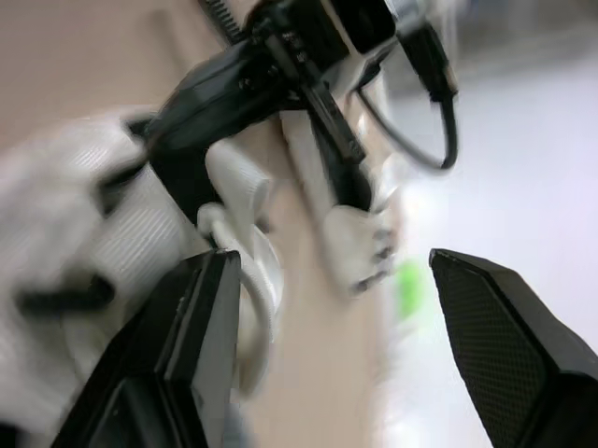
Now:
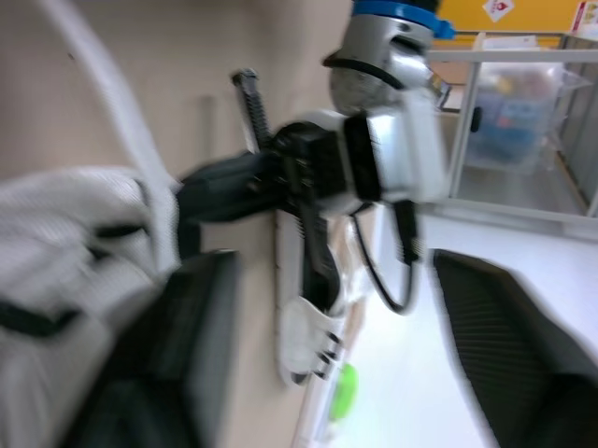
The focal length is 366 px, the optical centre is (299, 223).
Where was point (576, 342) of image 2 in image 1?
on the gripper
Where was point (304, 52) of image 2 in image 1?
out of view
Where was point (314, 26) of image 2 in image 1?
out of view
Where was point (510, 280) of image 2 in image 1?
on the gripper
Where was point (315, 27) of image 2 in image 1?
out of view
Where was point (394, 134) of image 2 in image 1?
out of view
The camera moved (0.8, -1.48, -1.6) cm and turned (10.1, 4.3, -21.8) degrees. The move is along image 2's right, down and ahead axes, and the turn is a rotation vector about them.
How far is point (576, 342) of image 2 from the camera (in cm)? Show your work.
Same point in image 1: it moves with the camera, so can't triangulate
Depth by eye ≈ 6.4 cm
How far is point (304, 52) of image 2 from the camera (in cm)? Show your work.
Same point in image 1: out of view, so can't triangulate
Depth by eye ≈ 34.3 cm
